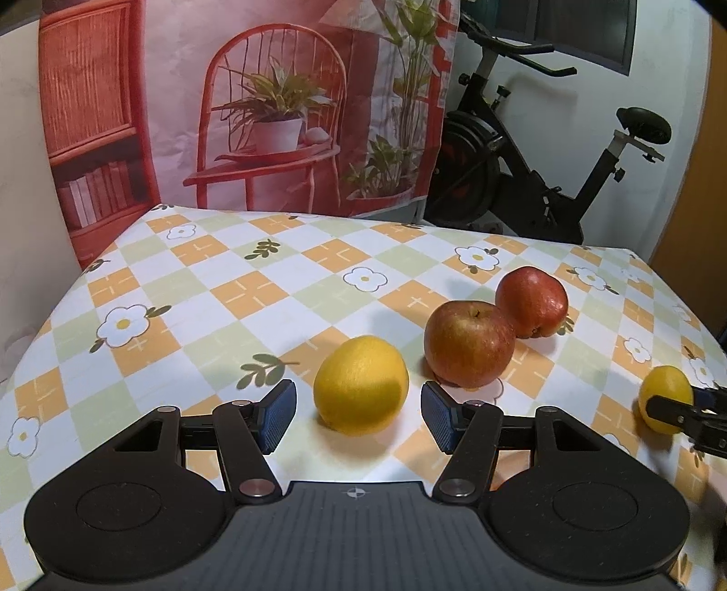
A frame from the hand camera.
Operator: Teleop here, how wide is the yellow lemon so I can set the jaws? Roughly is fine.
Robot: 5 centimeters
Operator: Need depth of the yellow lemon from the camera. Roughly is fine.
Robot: 18 centimeters
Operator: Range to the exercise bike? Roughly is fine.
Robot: 113 centimeters
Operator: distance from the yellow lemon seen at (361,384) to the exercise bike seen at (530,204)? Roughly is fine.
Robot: 123 centimeters
